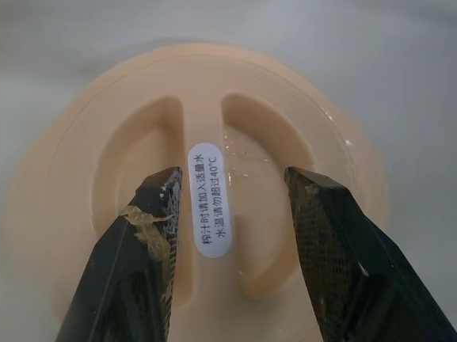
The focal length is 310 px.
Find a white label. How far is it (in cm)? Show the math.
Position in the image: (207, 183)
Endpoints: (204, 143), (215, 258)
Span in the image = sqrt((215 - 204)^2 + (258 - 143)^2) = 116 px
Physical span: about 3.7 cm
Distance = focal length * physical span / span in the image = 310 * 3.7 / 116 = 9.9 cm
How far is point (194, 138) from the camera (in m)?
0.108
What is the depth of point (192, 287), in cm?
9.3
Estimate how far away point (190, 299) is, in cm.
9.2
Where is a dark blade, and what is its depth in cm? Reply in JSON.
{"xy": [343, 274], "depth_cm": 6.3}
